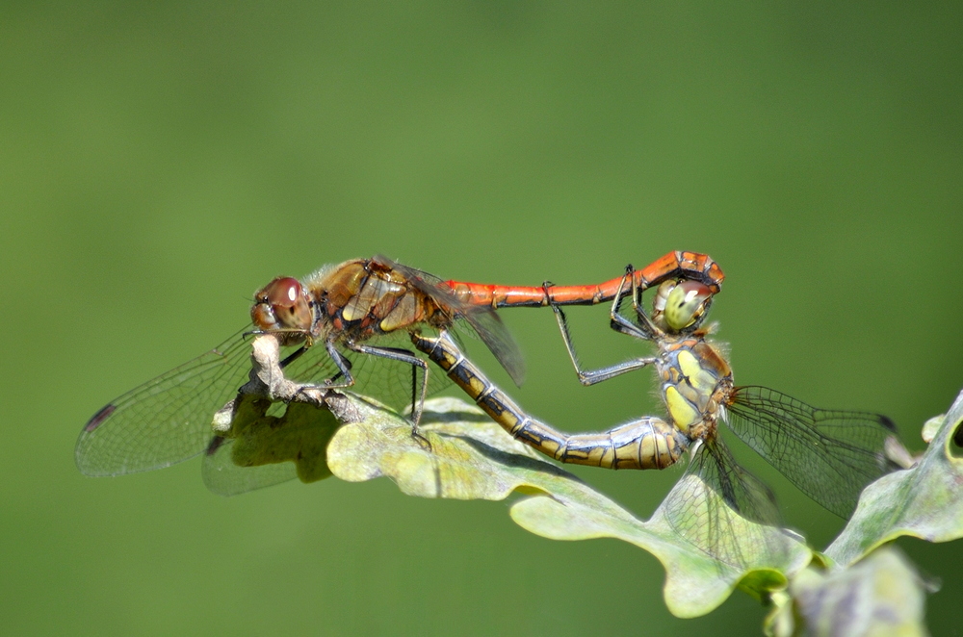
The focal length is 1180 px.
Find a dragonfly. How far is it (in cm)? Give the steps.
Position in the image: (330, 352)
Edge pixels: (80, 434), (711, 261)
Apparent span = √((711 - 80)² + (434 - 261)²) = 654 px
Real span ≈ 6.0 cm
Distance = focal length · real span / apparent span = 1180 · 6.0 / 654 = 10.8 cm
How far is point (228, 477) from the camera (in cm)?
10.6
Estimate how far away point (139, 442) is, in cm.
10.8
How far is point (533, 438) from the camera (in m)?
0.106
